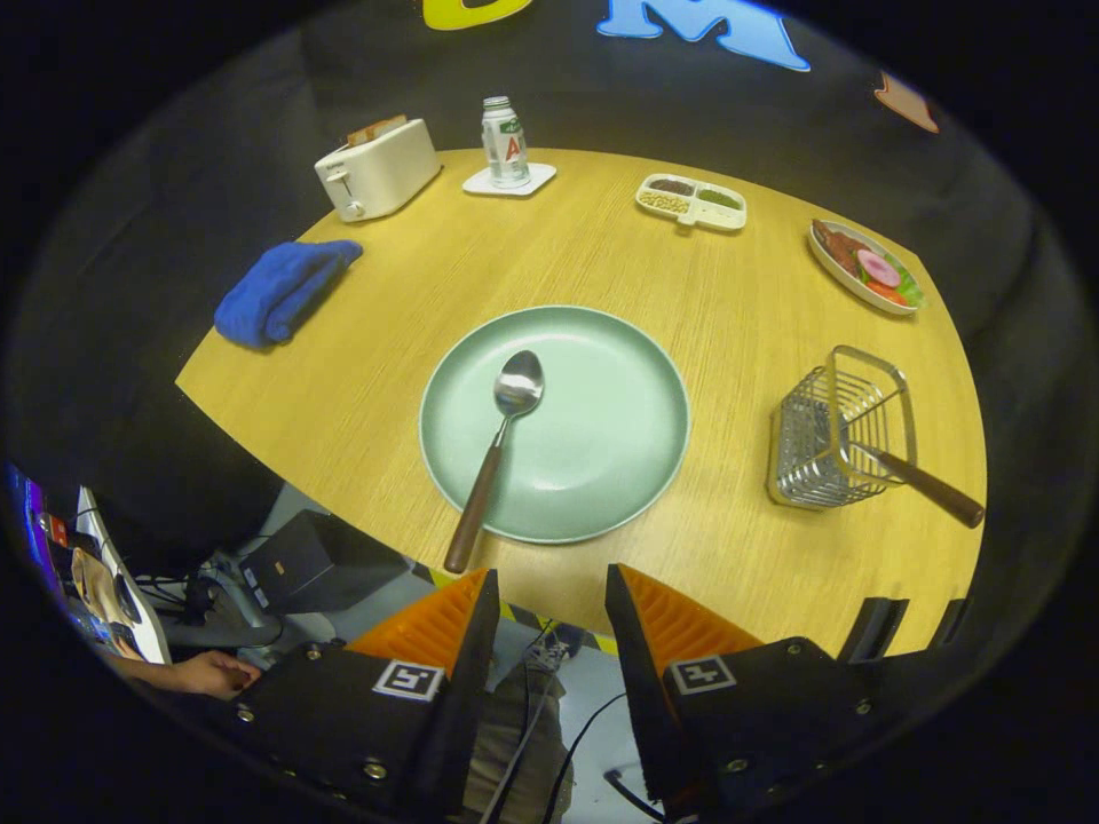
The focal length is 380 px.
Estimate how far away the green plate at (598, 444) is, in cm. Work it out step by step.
Actual size ≈ 20.7 cm
Edge pixels: (419, 424), (689, 424)
Apparent size = 689 - 419 = 270 px
Depth = focal length × actual size / apparent size = 380 × 20.7 / 270 = 29.1 cm
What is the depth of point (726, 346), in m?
0.318
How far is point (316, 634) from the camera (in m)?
0.965
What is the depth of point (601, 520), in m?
0.247
